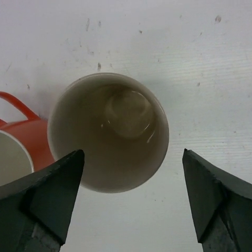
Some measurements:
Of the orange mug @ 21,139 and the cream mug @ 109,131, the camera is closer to the orange mug.
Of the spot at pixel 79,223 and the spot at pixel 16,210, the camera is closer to the spot at pixel 16,210.
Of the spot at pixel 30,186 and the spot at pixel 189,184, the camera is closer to the spot at pixel 30,186.
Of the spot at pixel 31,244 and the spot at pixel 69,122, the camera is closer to the spot at pixel 31,244.
